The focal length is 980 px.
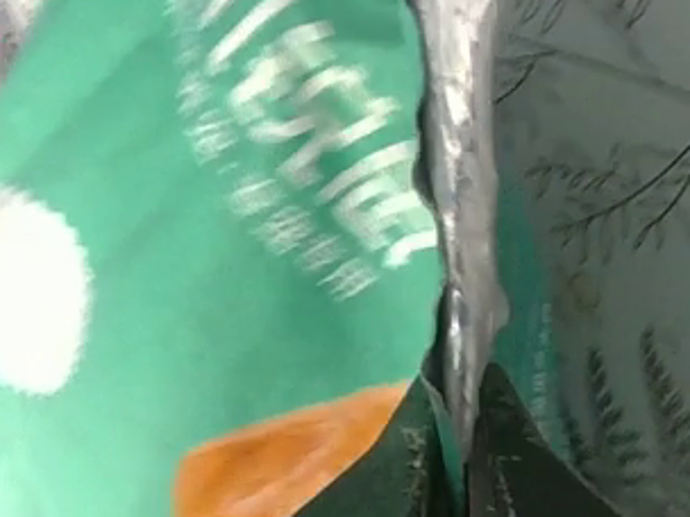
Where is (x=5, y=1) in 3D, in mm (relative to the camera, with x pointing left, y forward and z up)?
(145, 445, 112)

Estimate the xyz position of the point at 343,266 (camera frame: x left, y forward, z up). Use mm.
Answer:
(0, 159, -1)

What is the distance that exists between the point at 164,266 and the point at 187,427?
0.093ft

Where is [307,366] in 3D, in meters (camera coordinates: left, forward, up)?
(0.006, 0.164, -0.018)

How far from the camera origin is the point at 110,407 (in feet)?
0.61

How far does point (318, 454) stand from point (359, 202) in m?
0.04

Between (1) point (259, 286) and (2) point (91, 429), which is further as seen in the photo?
(2) point (91, 429)

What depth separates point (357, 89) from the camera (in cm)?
15.2

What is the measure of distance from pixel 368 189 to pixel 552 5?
61 mm

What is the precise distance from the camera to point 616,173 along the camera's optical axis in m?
0.19

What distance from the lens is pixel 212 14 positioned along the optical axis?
16.6 cm

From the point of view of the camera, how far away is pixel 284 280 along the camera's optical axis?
164mm

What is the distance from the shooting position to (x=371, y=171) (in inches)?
6.03

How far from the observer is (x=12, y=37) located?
0.45 meters

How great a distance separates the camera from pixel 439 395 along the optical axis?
0.400ft

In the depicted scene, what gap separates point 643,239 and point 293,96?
0.245 feet

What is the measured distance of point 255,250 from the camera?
16.7cm

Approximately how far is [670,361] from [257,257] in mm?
86

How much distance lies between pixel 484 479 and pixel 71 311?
0.379 ft
